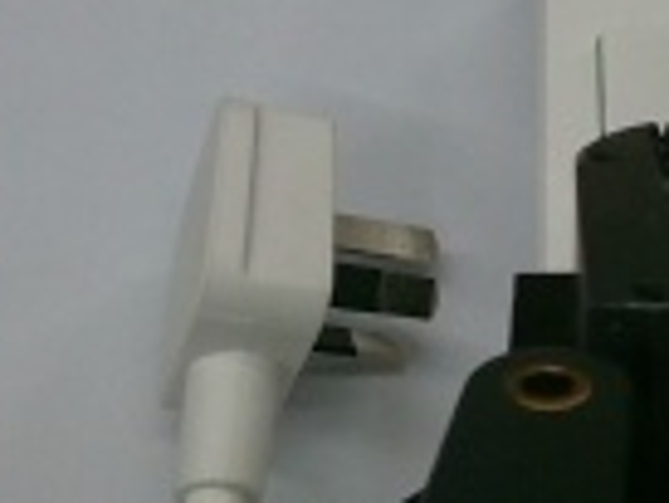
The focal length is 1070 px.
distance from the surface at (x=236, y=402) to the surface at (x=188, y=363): 0.9 centimeters
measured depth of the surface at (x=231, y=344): 13.8 centimeters
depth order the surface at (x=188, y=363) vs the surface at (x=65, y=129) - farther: the surface at (x=65, y=129)
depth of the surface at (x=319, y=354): 16.7 centimeters
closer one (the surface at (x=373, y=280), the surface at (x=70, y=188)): the surface at (x=373, y=280)
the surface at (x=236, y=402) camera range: 13.6 centimeters
